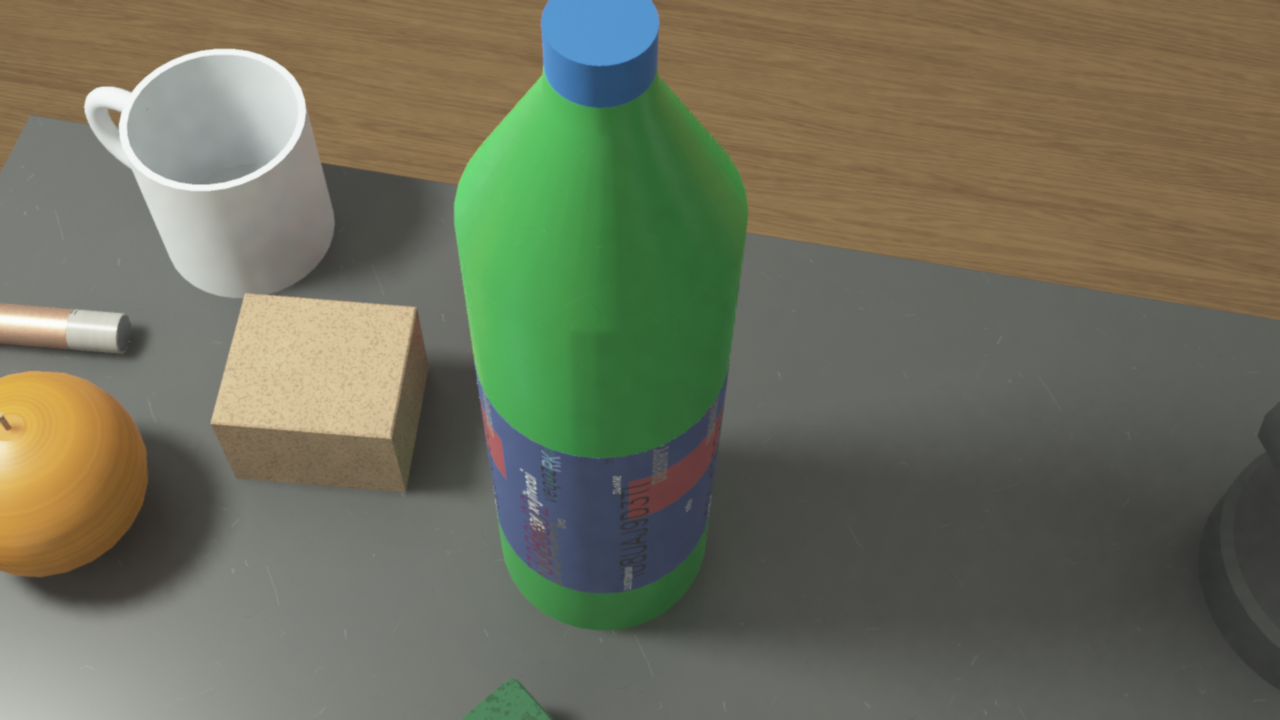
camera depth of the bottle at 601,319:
0.428 m
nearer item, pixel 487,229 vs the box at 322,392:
Pixel 487,229
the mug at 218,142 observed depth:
0.728 m
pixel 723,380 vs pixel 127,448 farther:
Pixel 127,448
